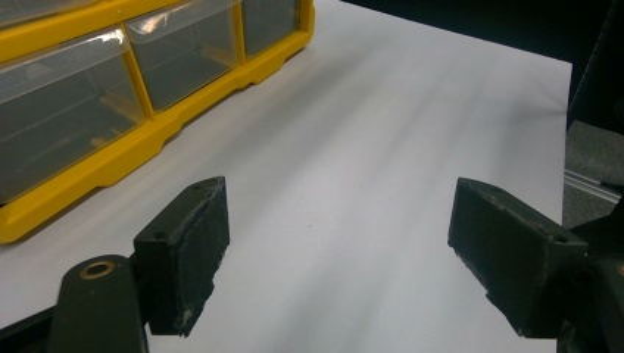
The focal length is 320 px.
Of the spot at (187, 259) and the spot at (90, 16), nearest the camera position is the spot at (187, 259).
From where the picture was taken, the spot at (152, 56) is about 251mm away.
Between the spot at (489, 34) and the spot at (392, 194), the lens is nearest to the spot at (392, 194).
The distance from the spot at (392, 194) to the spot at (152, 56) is 224mm.
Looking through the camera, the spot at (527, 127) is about 352mm away.
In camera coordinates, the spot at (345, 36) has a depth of 482mm.
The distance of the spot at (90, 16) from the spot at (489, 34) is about 1503mm.
